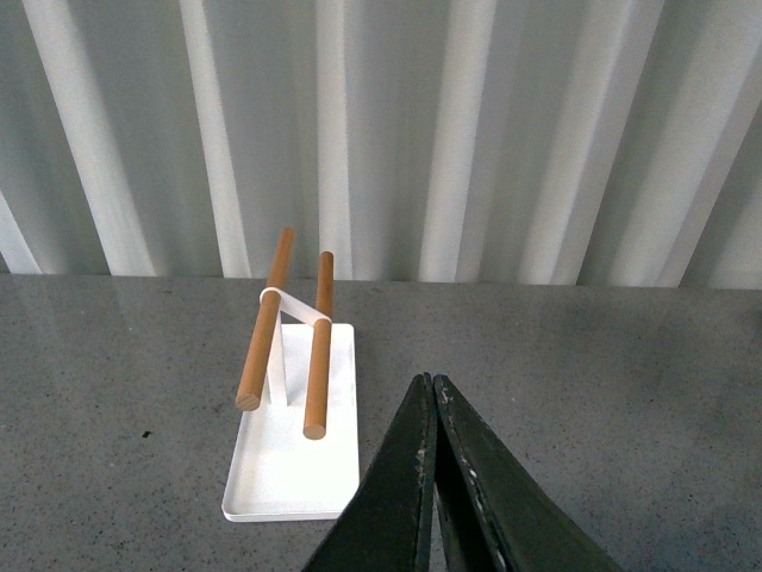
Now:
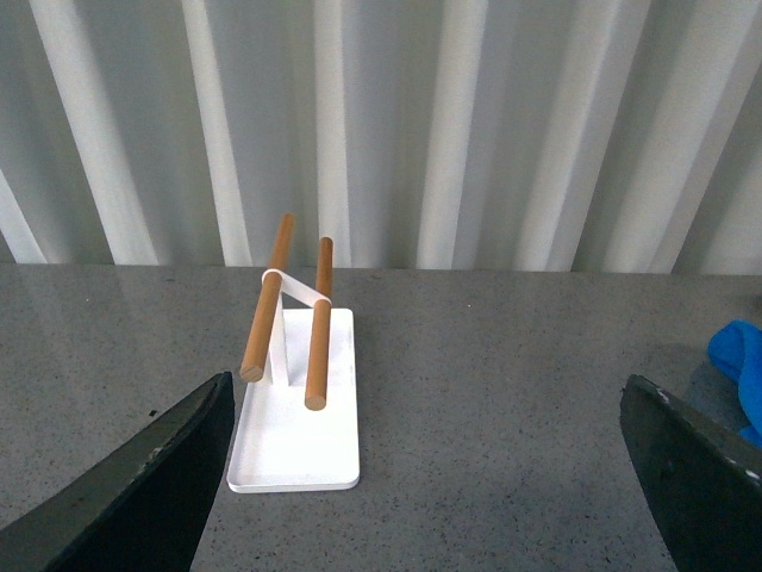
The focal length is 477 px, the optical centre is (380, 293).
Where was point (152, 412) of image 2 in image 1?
[146, 434]
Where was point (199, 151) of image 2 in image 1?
[197, 161]
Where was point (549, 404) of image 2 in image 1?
[556, 426]
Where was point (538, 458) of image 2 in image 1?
[546, 485]
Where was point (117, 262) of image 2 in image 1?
[113, 273]
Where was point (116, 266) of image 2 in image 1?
[112, 277]
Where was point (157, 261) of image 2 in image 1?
[154, 272]
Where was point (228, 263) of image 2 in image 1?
[226, 275]
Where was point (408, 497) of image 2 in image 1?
hidden
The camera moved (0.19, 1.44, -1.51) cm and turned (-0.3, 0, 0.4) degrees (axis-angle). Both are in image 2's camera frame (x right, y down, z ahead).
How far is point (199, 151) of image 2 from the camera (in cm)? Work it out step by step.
Same point in image 1: (197, 161)
Lens distortion: small
Without the rotation = (197, 161) rotated by (0.3, 0, -0.4) degrees = (196, 160)
Parallax in y = 160 - 151 = 9 px, too small to triangulate
Depth ≈ 62.6 cm
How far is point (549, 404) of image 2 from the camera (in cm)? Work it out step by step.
Same point in image 1: (556, 426)
Lens distortion: small
Without the rotation = (556, 426) rotated by (0.3, 0, -0.4) degrees = (557, 422)
Parallax in y = 422 - 404 = 18 px
Pixels from centre = 422 - 293 = 129 px
Depth = (focal length × move down - pixels from centre × move ahead) / parallax = (477 × 1.44 - 129 × (-1.51)) / 18 = (686.88 - (-194.79)) / 18 = 881.67 / 18 = 49.0 cm
